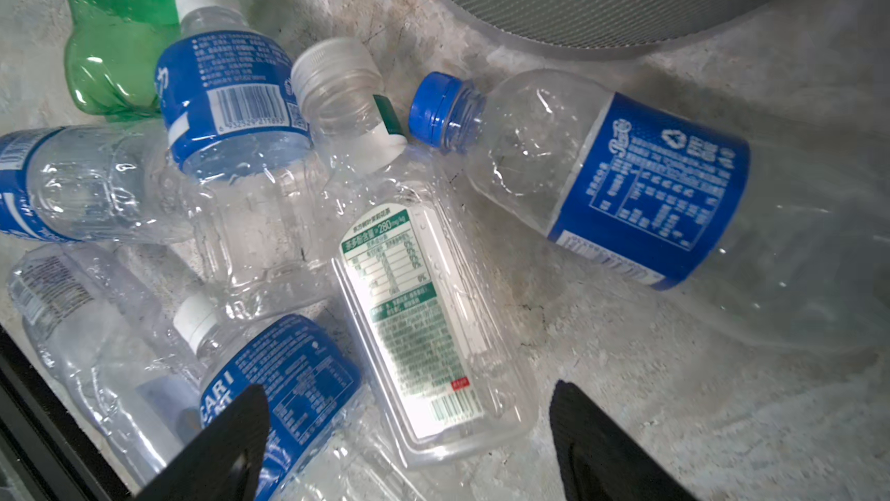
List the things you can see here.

There are several clear plastic bottles, part of a green bottle, a grey mesh object, a mottled grey surface and two black gripper fingers.

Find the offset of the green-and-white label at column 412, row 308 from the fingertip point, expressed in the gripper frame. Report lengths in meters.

0.004 m to the right / 0.001 m up / 0.033 m forward

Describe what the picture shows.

A gripper's two black fingers reach in over a grey surface where empty plastic bottles are piled on the left and a larger one lies on the right.

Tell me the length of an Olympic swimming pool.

50 metres

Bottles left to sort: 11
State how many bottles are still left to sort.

11 bottles

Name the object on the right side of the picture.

It is a large clear plastic bottle with a blue label.

